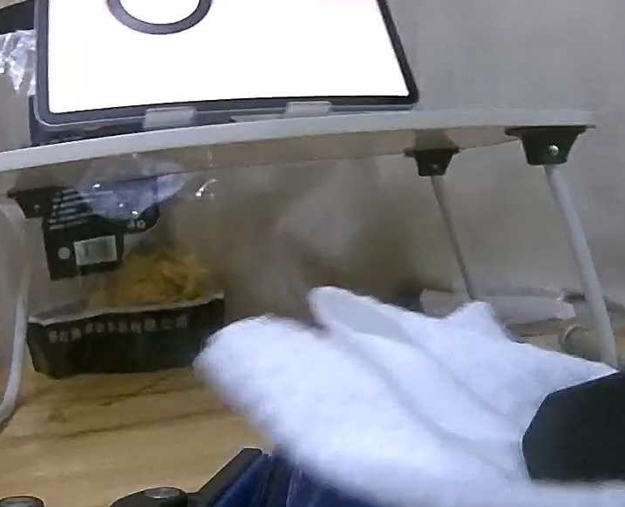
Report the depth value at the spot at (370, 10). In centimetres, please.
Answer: Roughly 44.4 cm.
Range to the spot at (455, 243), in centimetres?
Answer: 65.5 cm.
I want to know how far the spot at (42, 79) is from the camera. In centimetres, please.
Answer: Estimated at 34.7 cm.
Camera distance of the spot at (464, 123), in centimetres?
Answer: Estimated at 38.4 cm.
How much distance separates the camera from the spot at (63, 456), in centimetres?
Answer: 43.1 cm.
